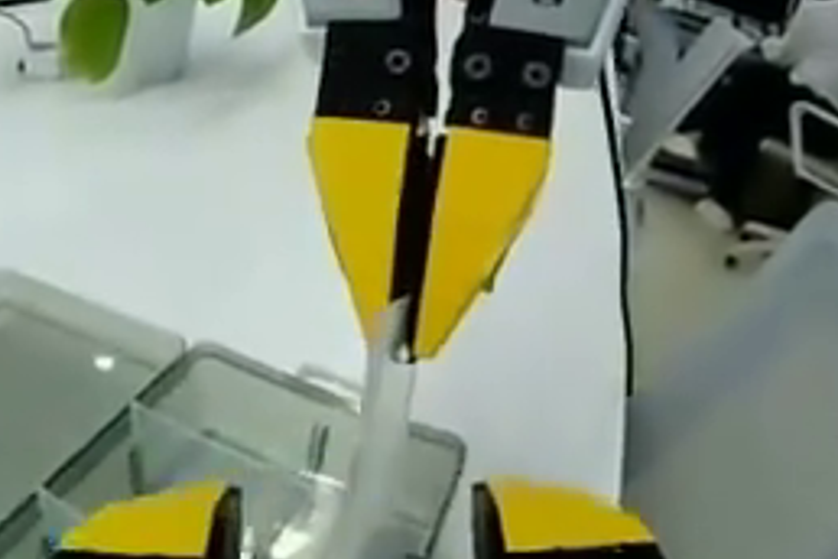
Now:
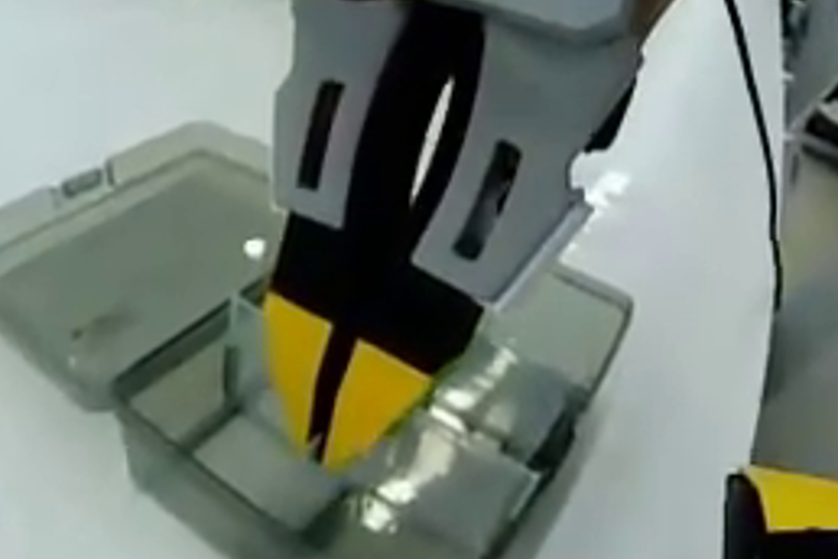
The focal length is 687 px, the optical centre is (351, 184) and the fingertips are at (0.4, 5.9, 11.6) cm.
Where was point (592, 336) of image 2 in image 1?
[427, 484]
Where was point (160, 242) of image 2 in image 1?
out of view
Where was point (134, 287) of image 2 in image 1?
out of view
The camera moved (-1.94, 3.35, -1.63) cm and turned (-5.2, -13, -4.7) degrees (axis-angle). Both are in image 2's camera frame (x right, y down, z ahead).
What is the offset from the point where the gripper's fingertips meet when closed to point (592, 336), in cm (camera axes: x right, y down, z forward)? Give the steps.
Same point in image 1: (427, 484)
Lens distortion: too large to triangulate
Depth by eye ≈ 25.4 cm
Right of the camera ≈ 9.5 cm
Down from the camera ≈ 6.0 cm
Offset = (right, down, depth) - fingertips = (9.5, 6.0, 25.4) - (0.4, 5.9, 11.6) = (9.1, 0.1, 13.8) cm
Would the fingertips close on that exact spot? no
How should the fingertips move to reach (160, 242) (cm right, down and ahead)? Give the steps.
Same point in image 1: out of view, so can't triangulate
Depth by eye ≈ 27.5 cm
Right of the camera ≈ -7.9 cm
Down from the camera ≈ 2.4 cm
Offset = (right, down, depth) - fingertips = (-7.9, 2.4, 27.5) - (0.4, 5.9, 11.6) = (-8.3, -3.5, 15.9) cm
Would the fingertips close on that exact spot? no
